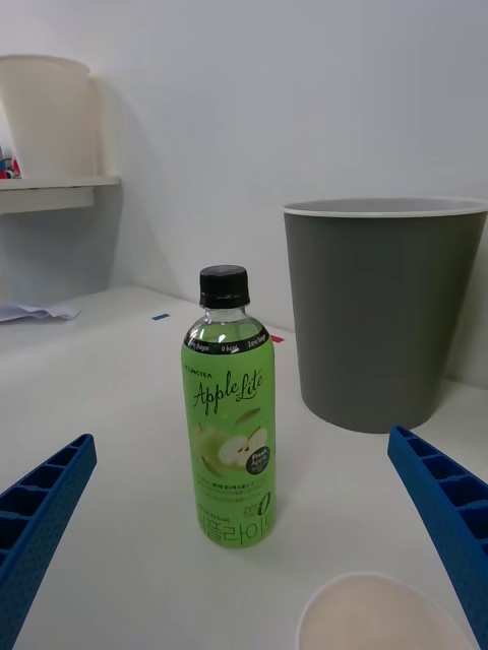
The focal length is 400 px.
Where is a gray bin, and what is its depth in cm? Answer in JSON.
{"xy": [381, 305], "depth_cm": 36.4}
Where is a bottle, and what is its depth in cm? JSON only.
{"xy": [231, 408], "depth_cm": 25.2}
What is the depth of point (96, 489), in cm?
36.2
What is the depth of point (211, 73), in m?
0.653
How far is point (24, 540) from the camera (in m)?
0.095
